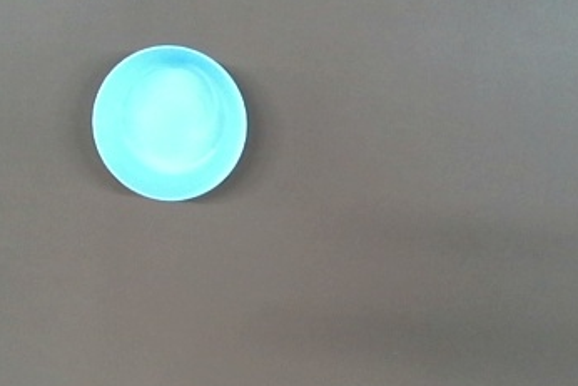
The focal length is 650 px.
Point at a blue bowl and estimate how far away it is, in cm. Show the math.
Position in the image: (169, 111)
Edge pixels: (92, 122), (246, 122)
Size in the image = 246 - 92 = 154 px
True size: about 12.2 cm
Depth = focal length * true size / size in the image = 650 * 12.2 / 154 = 51.5 cm
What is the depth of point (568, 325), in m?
0.602
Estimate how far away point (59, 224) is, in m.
0.568
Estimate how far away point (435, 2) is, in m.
0.515
